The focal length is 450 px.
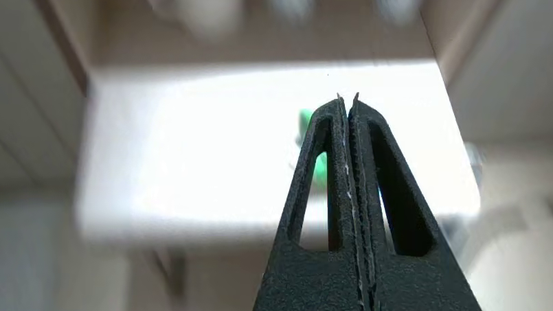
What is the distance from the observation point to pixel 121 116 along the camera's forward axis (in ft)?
1.794

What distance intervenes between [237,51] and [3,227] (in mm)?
823

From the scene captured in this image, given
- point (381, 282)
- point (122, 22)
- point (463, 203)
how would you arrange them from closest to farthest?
point (381, 282) < point (463, 203) < point (122, 22)

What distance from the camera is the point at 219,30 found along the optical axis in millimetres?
603

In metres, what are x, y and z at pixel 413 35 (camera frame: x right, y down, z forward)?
(0.195, -0.170, 0.610)

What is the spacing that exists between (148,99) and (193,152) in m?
0.095

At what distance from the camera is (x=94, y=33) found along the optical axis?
583 mm

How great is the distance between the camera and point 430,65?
0.586m

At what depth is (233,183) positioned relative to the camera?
1.687 feet

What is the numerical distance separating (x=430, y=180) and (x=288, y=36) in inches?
10.62

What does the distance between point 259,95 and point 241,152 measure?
3.22 inches

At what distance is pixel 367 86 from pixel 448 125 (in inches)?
4.47

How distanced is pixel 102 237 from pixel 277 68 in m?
0.291

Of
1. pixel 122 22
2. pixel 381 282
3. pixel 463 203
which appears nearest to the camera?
pixel 381 282

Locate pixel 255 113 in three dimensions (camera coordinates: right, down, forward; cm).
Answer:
(-2.4, -5.2, 55.2)

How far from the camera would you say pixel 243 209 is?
1.647ft

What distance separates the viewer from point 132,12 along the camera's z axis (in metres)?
0.618

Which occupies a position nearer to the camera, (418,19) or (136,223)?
(136,223)

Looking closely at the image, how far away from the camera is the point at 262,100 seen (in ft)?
1.838

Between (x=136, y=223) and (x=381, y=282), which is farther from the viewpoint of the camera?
(x=136, y=223)

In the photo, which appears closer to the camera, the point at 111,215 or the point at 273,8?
the point at 111,215

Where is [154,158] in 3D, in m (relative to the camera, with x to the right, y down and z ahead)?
(-0.139, 0.002, 0.525)

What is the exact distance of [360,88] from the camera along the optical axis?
56.8 cm
